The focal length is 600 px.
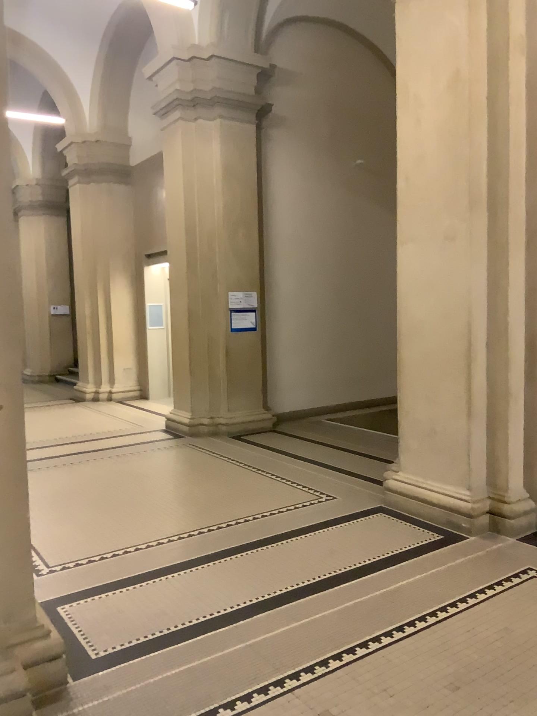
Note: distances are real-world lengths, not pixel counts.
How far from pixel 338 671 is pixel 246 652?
426mm

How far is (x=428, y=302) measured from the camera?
4.33m

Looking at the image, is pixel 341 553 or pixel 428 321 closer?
pixel 341 553

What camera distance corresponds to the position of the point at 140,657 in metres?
2.67

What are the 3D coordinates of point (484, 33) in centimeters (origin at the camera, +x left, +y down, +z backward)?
(-144, -210, -396)

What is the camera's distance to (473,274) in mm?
4105

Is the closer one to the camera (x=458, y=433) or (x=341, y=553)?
(x=341, y=553)

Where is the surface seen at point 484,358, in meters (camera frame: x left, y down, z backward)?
(-1.50, 0.05, -4.14)

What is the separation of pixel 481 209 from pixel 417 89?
3.40ft

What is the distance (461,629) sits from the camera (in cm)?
283

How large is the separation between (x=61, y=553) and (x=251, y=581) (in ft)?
4.25

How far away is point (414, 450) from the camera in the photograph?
4.54 metres

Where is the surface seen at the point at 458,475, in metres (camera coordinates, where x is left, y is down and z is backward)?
(-1.36, 0.89, -4.25)

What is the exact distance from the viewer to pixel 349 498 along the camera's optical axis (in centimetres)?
477

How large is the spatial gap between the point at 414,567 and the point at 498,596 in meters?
0.51

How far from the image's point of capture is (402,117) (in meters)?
4.42

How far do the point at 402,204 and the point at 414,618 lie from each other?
287cm

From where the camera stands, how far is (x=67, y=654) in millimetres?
2705

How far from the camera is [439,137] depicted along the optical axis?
4164 mm

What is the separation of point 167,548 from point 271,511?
0.93m
